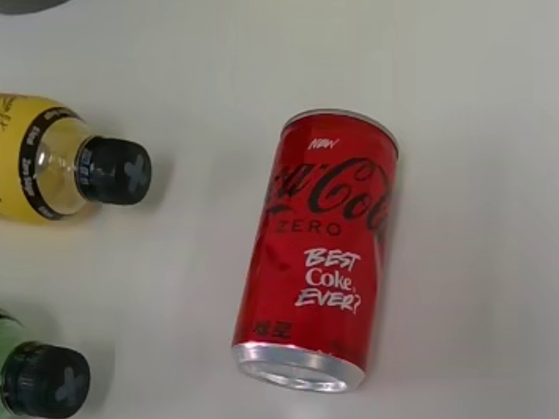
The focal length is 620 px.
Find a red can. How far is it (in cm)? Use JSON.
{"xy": [310, 293], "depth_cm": 22.1}
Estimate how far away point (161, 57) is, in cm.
36.0
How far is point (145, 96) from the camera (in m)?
0.351
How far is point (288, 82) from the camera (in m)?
0.326
